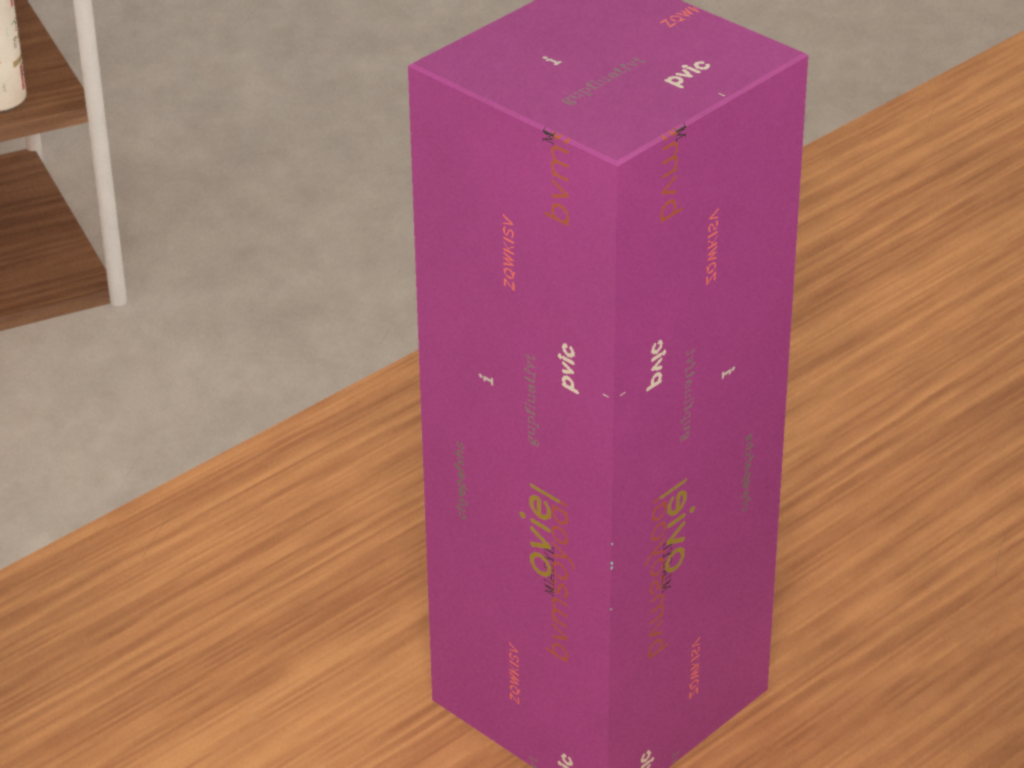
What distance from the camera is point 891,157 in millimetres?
978

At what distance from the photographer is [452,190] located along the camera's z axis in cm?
63.2

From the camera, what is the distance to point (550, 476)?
2.151ft

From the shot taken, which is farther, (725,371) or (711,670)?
(711,670)

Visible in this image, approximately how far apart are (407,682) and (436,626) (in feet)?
0.109

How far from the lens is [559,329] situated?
0.626 meters

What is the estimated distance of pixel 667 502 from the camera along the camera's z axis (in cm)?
66.2

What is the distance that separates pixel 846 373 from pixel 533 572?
0.223 m

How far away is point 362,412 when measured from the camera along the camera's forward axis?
85.4cm

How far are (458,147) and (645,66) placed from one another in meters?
0.048

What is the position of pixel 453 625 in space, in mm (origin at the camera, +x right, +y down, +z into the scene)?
(-16, 66, 718)

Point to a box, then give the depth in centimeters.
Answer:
[604, 370], 62.1 centimeters

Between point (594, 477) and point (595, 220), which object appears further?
point (594, 477)

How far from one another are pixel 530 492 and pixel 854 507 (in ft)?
0.589

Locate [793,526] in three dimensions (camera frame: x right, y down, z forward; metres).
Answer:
(0.086, 0.044, 0.806)

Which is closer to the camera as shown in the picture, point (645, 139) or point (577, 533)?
point (645, 139)

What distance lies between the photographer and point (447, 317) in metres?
0.656

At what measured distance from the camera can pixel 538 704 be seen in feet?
2.316
